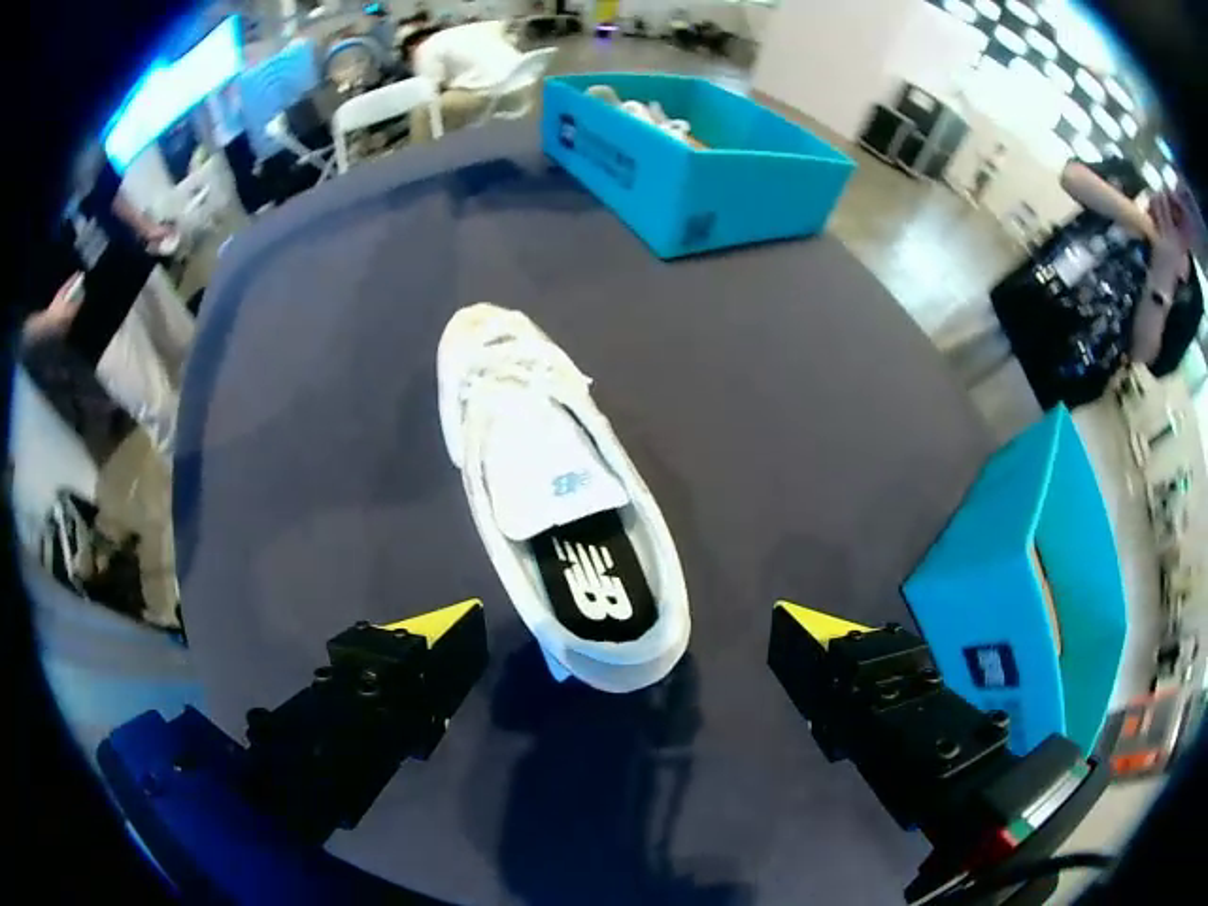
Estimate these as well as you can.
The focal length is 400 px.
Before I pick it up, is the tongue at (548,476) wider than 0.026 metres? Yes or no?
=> Yes.
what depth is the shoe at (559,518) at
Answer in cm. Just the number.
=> 17.9
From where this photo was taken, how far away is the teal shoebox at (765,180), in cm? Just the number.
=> 33.7
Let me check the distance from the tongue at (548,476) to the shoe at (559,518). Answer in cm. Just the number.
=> 2.2
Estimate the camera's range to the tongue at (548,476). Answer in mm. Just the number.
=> 188
